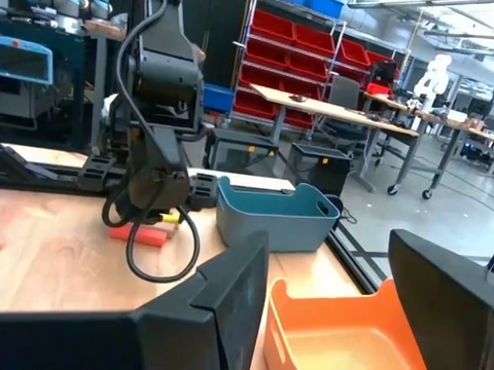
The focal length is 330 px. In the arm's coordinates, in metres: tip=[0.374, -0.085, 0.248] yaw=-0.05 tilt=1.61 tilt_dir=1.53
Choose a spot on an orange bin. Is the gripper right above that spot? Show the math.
Orange bin: at (328, 333)
Going straight down, the gripper lands: below the image
Offset right in the image ≈ 0.089 m
Offset up in the image ≈ 0.239 m
Image right, in the arm's axes = (cos(yaw), sin(yaw)) = (cos(-0.05), sin(-0.05)) = (0.999, -0.050)
Image up, in the arm's axes = (-sin(yaw), cos(yaw)) = (0.050, 0.999)
Move = offset right × image right + offset up × image up = 0.089 × (0.999, -0.050) + 0.239 × (0.050, 0.999) = (0.101, 0.234) m
Target = tip + move = (0.374, -0.085) + (0.101, 0.234) = (0.475, 0.149) m
Distance to move = √(0.101² + 0.234²) = 0.255 m
Lined up (within 0.02 m)? 0.255 ≥ 0.02, so no
